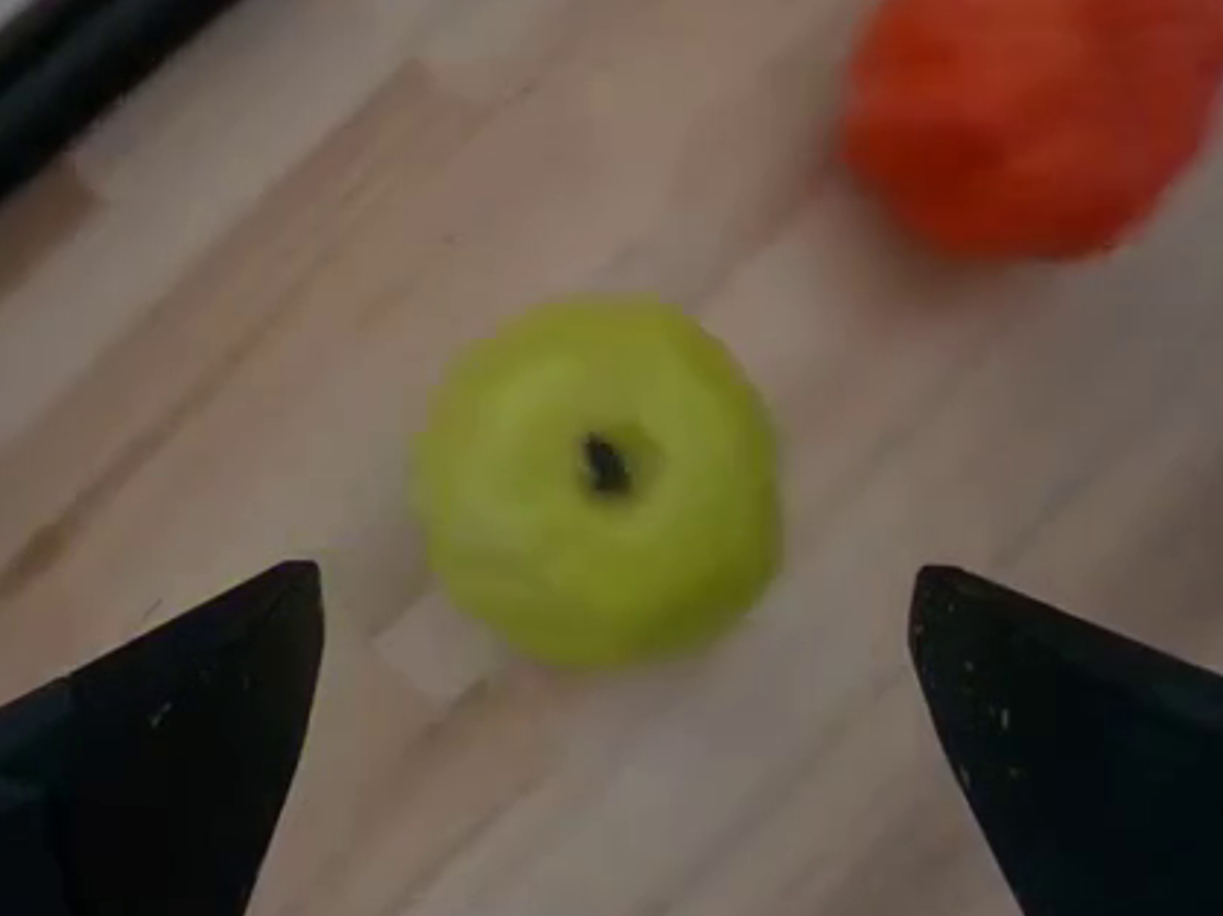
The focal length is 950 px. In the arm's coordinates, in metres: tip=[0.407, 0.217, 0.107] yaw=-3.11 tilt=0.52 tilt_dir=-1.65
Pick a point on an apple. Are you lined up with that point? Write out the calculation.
Apple: at (596, 479)
Spot straight below the gripper: (590, 616)
Error right in the image ≈ 0.001 m
Error up in the image ≈ 0.023 m
Image right, in the arm's axes = (cos(yaw), sin(yaw)) = (cos(-3.11), sin(-3.11)) = (-1.000, -0.032)
Image up, in the arm's axes = (-sin(yaw), cos(yaw)) = (0.032, -1.000)
Move = error right × image right + error up × image up = 0.001 × (-1.000, -0.032) + 0.023 × (0.032, -1.000) = (0.000, -0.023) m
Goal = tip + move = (0.407, 0.217) + (0.000, -0.023) = (0.407, 0.194) m
Length of the move = √(0.000² + (-0.023)²) = 0.023 m
Lined up (within 0.02 m)? 0.023 ≥ 0.02, so no
